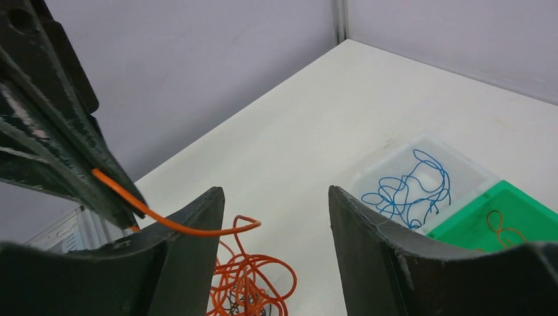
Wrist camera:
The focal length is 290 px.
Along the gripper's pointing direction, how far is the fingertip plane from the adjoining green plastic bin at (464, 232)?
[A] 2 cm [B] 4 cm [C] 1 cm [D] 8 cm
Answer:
D
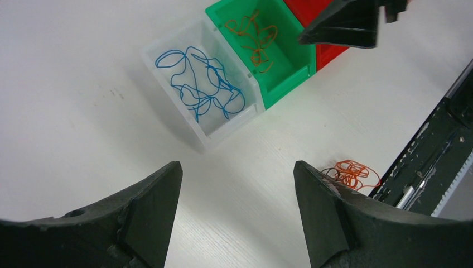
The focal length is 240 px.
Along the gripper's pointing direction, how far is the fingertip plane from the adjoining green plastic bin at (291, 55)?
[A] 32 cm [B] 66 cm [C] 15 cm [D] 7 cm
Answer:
A
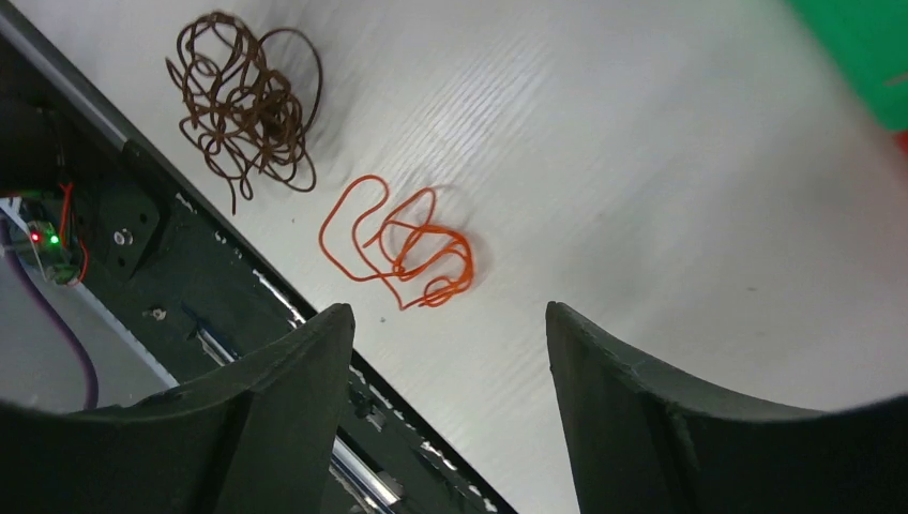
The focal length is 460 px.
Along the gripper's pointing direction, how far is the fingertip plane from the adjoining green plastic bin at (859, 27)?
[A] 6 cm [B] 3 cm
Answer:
A
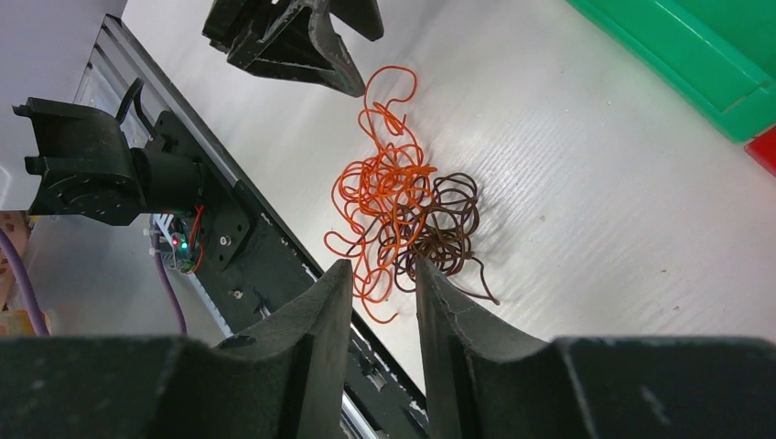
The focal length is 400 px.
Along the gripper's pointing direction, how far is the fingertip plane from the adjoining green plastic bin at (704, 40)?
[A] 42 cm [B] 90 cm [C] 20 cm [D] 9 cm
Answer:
D
